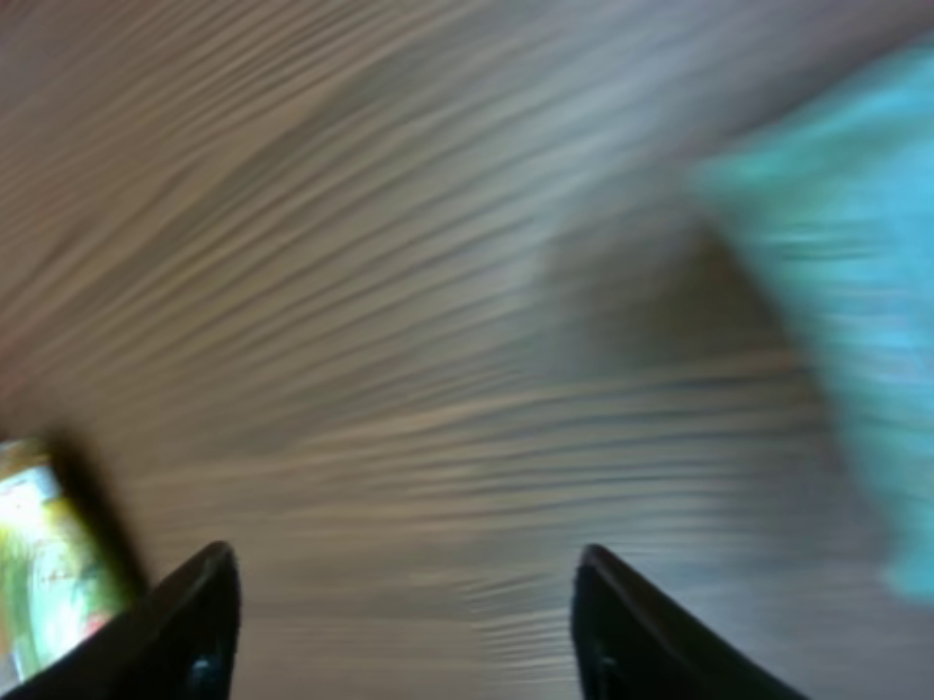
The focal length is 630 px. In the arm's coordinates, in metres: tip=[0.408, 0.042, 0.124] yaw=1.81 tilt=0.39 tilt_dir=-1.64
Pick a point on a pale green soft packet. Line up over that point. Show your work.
Pale green soft packet: at (872, 195)
Spot straight below the gripper: (550, 339)
Offset right in the picture ≈ 0.081 m
Offset up in the picture ≈ 0.050 m
Picture right, in the arm's axes = (cos(yaw), sin(yaw)) = (cos(1.81), sin(1.81)) = (-0.237, 0.972)
Picture up, in the arm's axes = (-sin(yaw), cos(yaw)) = (-0.972, -0.237)
Move = offset right × picture right + offset up × picture up = 0.081 × (-0.237, 0.972) + 0.050 × (-0.972, -0.237) = (-0.068, 0.067) m
Target = tip + move = (0.408, 0.042) + (-0.068, 0.067) = (0.340, 0.109) m
Length of the move = √((-0.068)² + 0.067²) = 0.095 m
Lined up already (within 0.02 m)? 0.095 ≥ 0.02, so no
